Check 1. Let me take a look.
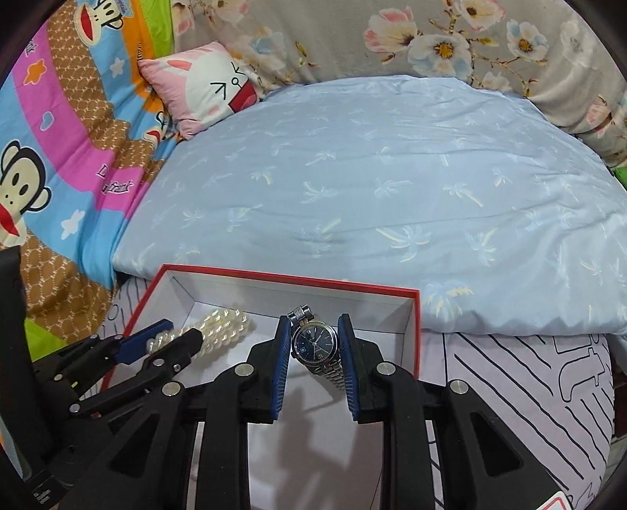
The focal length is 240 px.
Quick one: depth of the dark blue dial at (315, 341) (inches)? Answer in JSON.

{"estimate_in": 4.4}

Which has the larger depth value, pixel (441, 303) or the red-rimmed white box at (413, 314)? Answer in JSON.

{"estimate": "pixel (441, 303)"}

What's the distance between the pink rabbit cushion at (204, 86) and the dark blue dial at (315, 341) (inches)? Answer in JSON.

{"estimate_in": 31.2}

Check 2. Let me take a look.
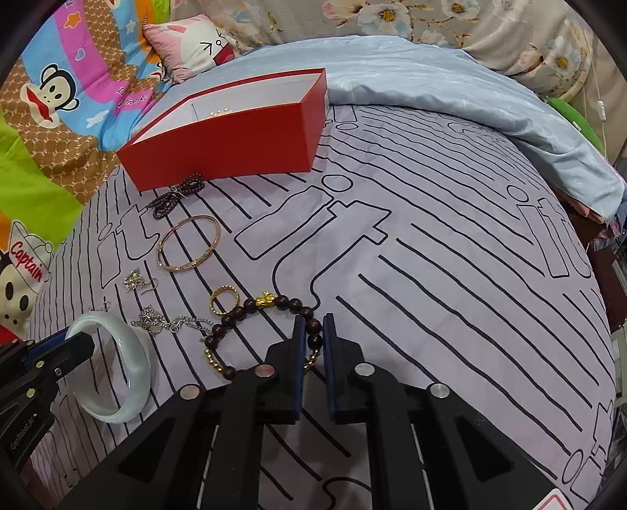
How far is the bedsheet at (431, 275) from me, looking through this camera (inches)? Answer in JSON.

{"estimate_in": 5.3}

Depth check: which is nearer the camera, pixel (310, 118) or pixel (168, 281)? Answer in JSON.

{"estimate": "pixel (168, 281)"}

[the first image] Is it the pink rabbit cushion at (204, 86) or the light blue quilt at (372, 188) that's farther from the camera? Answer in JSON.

{"estimate": "pink rabbit cushion"}

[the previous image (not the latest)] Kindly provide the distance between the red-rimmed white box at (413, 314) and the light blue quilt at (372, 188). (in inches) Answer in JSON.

{"estimate_in": 6.8}

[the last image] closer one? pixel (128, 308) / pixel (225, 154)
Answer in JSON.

{"estimate": "pixel (128, 308)"}

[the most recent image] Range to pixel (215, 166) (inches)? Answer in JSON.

{"estimate_in": 8.1}

